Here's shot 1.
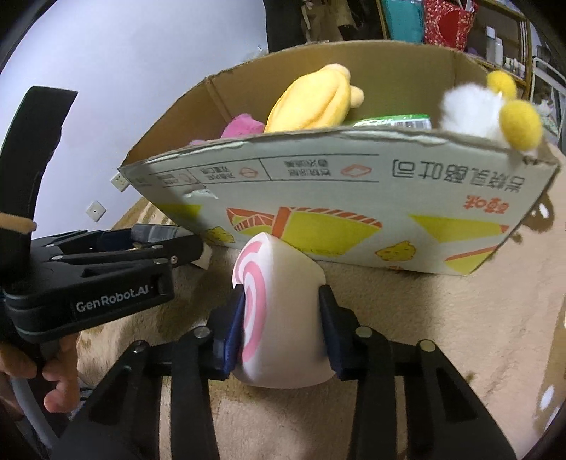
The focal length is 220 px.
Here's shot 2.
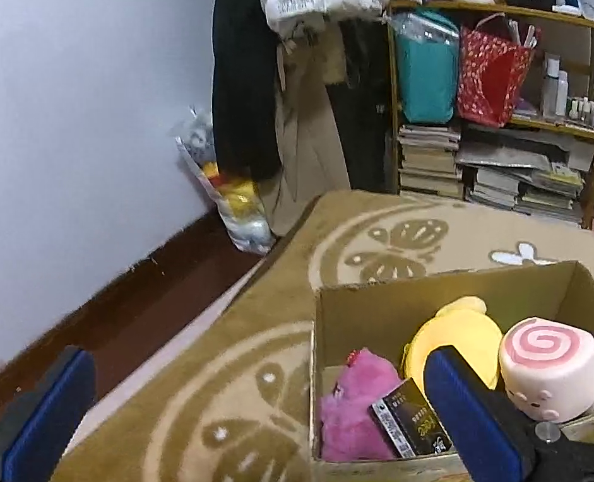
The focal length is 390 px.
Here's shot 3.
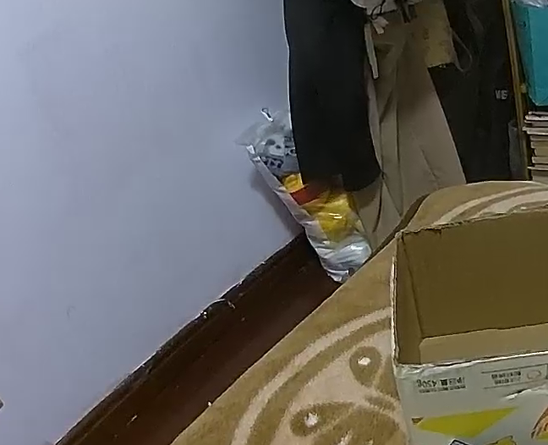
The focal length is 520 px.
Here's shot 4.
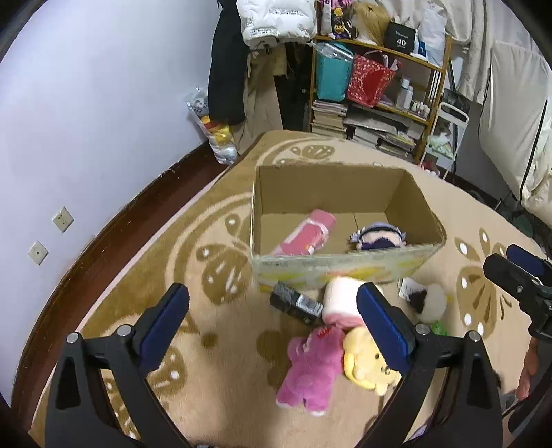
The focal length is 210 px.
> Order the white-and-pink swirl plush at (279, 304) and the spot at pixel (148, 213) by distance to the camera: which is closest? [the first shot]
white-and-pink swirl plush at (279, 304)
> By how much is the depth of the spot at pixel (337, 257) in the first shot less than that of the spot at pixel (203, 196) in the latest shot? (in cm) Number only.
29.4
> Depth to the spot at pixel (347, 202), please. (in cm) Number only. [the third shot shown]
129.2
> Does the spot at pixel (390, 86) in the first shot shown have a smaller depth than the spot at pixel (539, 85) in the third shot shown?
yes
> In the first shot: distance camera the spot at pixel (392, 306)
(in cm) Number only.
12.5
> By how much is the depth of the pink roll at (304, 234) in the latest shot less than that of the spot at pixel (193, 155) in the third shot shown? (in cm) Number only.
92.9
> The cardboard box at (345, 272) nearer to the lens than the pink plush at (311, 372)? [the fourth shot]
no
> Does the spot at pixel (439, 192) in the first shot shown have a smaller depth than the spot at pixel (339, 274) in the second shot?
yes
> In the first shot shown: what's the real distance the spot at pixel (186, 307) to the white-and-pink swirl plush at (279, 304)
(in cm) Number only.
11.6
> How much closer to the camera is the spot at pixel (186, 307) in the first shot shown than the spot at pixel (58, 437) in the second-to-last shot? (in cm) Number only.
87.5
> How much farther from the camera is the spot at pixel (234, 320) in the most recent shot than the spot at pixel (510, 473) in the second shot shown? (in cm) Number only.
20.0
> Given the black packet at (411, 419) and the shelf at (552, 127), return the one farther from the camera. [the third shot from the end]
shelf
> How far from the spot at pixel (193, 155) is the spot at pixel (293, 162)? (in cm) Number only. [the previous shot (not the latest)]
24.1
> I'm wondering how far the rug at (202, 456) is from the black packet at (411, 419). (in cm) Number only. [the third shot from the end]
18.7
